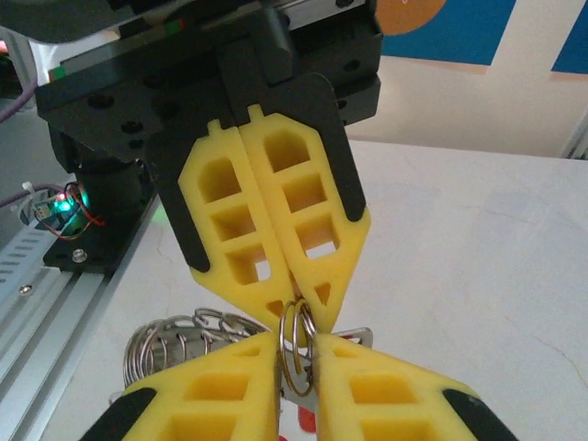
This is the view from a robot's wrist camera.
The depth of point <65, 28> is 0.079 meters.
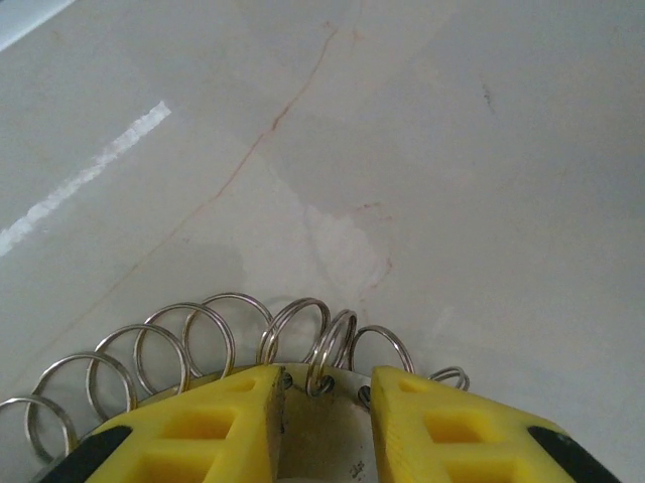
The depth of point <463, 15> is 0.133 meters.
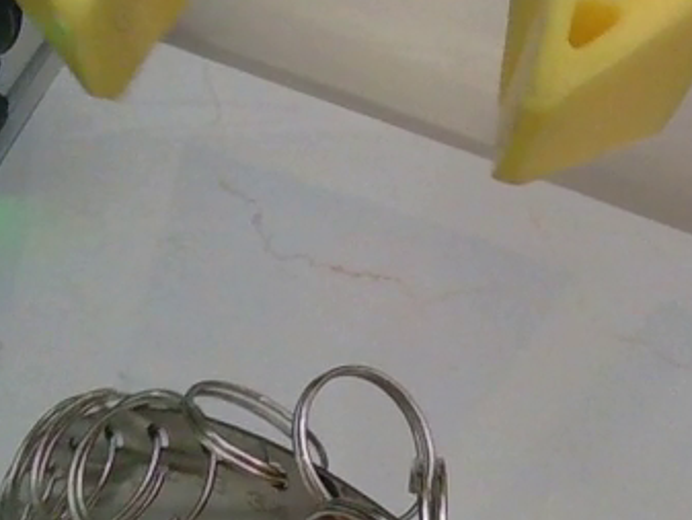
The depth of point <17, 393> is 0.354 meters.
